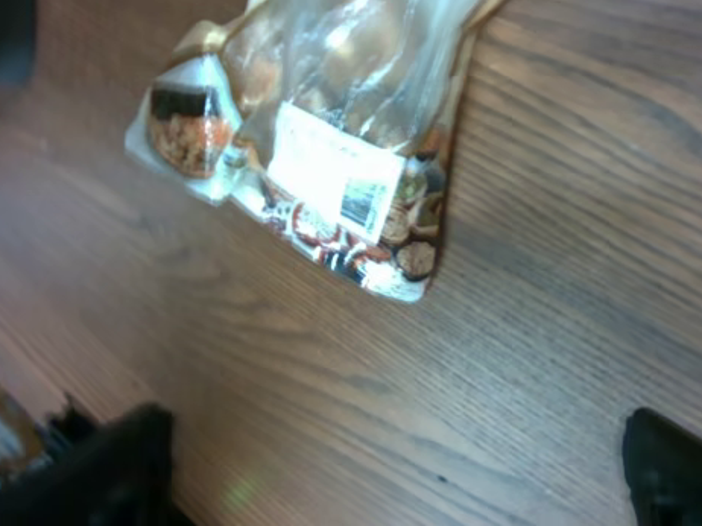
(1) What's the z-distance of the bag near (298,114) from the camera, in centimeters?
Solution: 17
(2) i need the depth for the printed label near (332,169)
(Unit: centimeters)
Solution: 17
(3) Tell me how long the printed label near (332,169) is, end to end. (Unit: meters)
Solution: 0.05
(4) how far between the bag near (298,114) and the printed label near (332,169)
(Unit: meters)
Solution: 0.02
